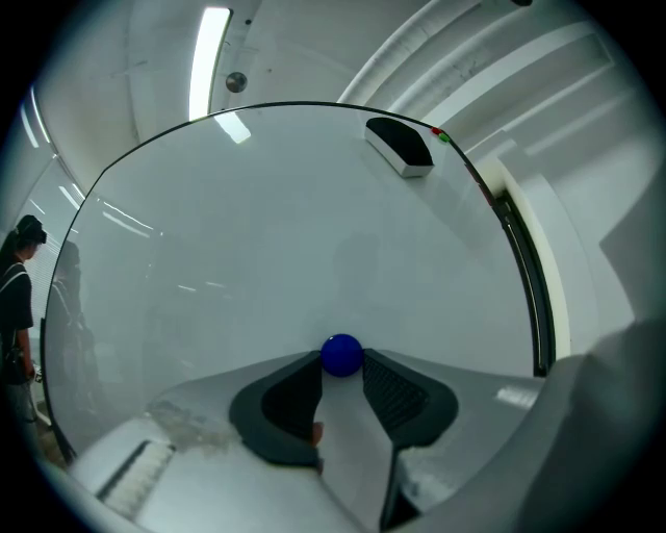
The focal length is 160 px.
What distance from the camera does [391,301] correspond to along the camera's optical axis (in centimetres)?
12.4

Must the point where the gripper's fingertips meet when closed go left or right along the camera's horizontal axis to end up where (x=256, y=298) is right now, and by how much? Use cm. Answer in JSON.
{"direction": "left", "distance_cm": 7.0}

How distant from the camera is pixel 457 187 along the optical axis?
0.654 feet

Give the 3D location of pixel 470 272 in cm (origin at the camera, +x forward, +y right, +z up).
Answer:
(14.6, 15.2, -0.4)

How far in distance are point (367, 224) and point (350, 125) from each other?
0.739 ft

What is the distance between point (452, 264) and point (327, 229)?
0.14 metres

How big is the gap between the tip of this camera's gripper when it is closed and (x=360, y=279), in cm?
4.9

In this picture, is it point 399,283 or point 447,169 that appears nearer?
point 399,283

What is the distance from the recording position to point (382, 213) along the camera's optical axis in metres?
0.15

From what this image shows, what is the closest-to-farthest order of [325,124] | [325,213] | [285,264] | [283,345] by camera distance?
[283,345] → [285,264] → [325,213] → [325,124]

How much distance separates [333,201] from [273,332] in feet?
0.43

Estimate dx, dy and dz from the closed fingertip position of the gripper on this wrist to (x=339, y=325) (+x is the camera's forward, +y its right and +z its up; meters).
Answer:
(0.003, -0.006, 0.011)

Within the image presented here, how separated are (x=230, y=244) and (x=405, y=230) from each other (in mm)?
168

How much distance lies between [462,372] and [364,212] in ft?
0.62

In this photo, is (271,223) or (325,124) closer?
(271,223)

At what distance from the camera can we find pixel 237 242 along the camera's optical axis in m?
0.12

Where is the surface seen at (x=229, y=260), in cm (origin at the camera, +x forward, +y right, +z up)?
(11.9, -9.2, 0.7)

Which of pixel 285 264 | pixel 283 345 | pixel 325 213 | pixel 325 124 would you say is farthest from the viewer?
pixel 325 124

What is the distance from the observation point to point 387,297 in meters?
0.12

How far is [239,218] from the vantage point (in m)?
0.13

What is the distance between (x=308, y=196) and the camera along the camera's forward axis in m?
0.15

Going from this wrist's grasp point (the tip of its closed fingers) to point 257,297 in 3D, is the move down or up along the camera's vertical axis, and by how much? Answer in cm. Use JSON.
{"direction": "up", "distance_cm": 3.1}

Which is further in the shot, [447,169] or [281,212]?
[447,169]

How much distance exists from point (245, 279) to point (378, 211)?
0.14 meters

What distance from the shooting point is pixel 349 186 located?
0.16m

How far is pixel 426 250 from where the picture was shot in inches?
5.74

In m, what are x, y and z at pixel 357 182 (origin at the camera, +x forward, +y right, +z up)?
(0.166, 0.023, 0.099)
